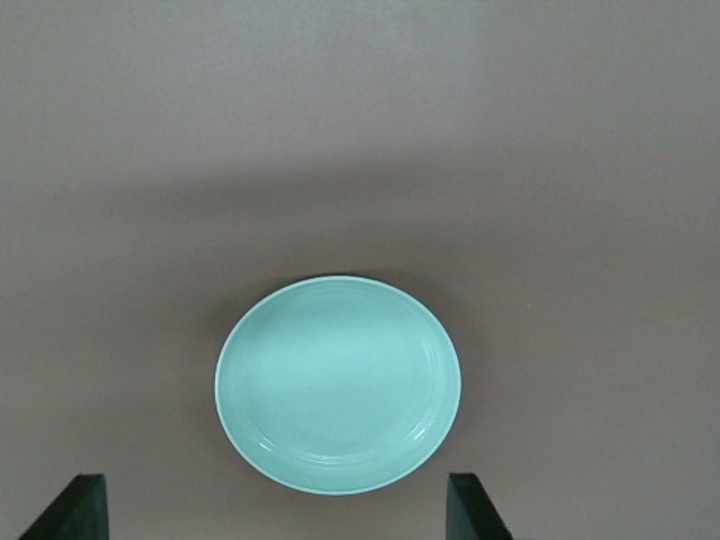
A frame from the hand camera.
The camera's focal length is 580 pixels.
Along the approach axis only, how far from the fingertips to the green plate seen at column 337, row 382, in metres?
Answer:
0.315 m
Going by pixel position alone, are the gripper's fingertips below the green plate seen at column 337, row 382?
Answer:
yes
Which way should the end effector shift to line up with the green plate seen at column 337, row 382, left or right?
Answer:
right
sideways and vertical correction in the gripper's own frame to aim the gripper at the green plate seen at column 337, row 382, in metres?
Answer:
0.029 m to the right, 0.060 m down
